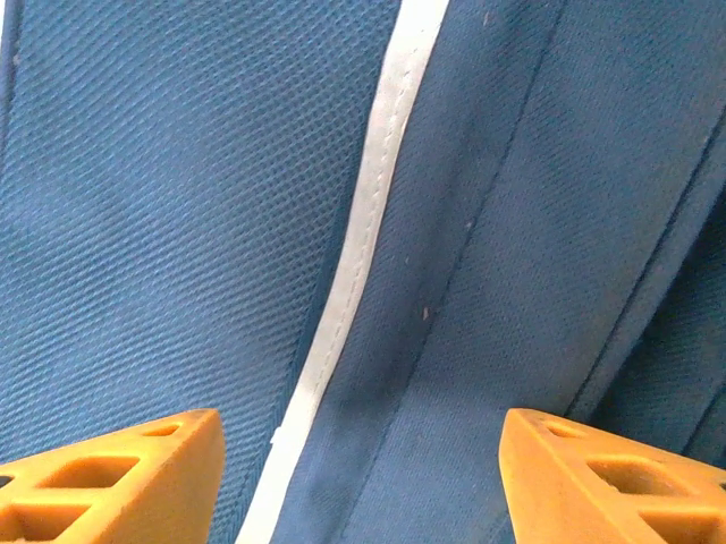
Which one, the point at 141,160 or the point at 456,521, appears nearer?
the point at 141,160

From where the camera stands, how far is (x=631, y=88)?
89 millimetres

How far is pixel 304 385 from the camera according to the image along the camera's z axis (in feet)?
0.336

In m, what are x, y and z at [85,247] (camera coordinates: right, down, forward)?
(-0.058, -0.005, 0.093)

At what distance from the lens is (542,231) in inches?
3.75

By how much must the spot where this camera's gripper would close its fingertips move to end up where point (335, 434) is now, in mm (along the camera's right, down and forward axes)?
(-7, 6, 13)

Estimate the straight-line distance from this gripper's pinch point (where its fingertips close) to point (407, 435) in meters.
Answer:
0.021

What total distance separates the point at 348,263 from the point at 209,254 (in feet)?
0.097

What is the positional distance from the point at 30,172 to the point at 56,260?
0.059ft

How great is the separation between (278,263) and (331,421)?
0.040m

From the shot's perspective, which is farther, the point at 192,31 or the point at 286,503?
the point at 286,503

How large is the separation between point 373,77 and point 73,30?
0.184 ft

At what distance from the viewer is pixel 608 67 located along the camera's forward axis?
0.088 metres

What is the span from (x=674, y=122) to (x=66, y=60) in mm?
119

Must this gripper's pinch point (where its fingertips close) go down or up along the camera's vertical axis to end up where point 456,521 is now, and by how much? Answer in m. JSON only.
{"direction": "down", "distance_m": 0.033}

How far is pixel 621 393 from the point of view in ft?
0.342

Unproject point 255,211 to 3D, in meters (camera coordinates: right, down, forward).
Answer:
(-0.021, -0.012, 0.091)

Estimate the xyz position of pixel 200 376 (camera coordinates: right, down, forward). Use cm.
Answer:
(-3.7, 2.5, 10.2)

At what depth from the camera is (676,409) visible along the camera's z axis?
101mm

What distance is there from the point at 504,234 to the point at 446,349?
0.030 meters

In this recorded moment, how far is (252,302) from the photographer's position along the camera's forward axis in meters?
0.097

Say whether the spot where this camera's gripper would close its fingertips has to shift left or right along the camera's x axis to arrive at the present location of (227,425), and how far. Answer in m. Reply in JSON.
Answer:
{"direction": "left", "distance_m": 0.032}

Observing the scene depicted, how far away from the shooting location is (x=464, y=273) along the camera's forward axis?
0.098 m

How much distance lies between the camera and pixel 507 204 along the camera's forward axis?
94 mm
